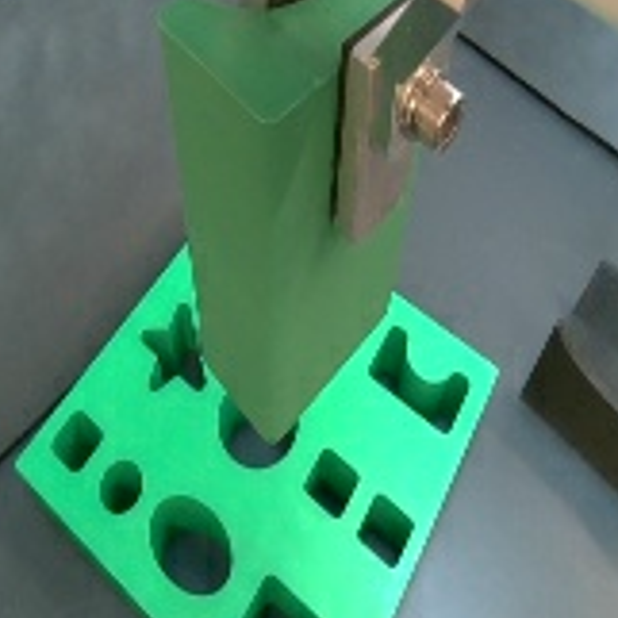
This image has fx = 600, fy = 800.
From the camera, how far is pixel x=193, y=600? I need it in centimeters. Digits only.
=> 34.6
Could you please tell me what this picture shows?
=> It shows a thick green upright piece with a metal bracket and bolt, in front of a bright green board with variously shaped holes on a dark grey surface.
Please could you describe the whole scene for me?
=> A bright green board with star-shaped, round, oval, square and other cut-outs lies on a dark grey surface. A duller green upright piece, with a metal bracket and a shiny bolt on its side, comes down from the top and hides part of the board. At the right edge there is a dark block with a curved face.
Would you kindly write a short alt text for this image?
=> A green board with cut-out shapes lies beneath a green block fitted with a metal bracket.
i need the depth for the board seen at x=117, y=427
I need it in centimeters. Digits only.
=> 38.9
